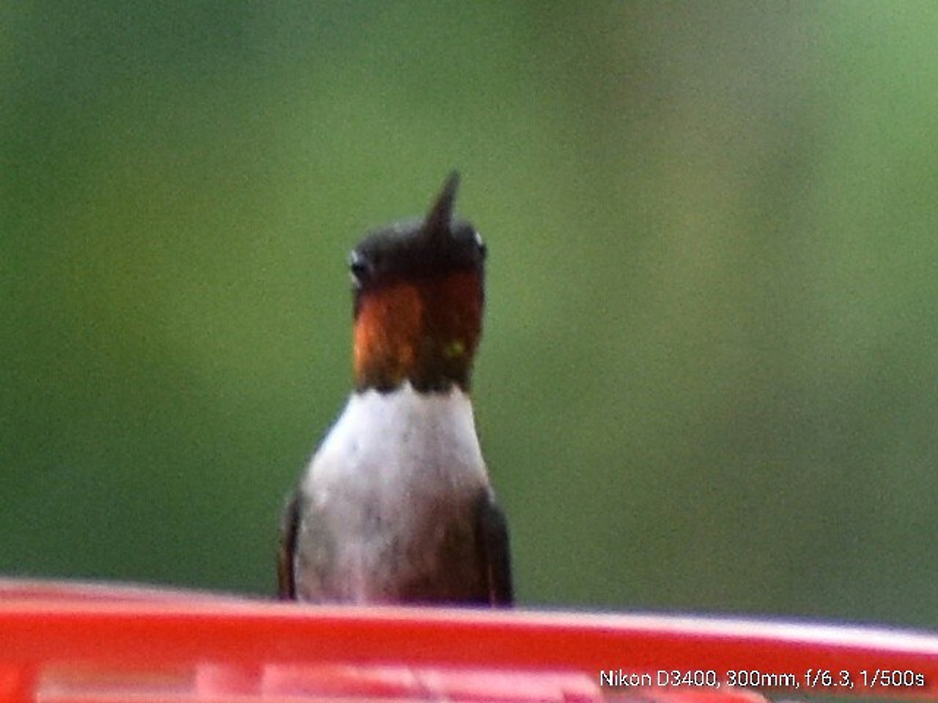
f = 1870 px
Query: Tell me how far into the scene the ruby-throated hummingbird seen at 405,437 sits, measured from the camera.
A: 11.6 centimetres
B: 24.8 centimetres
Result: B
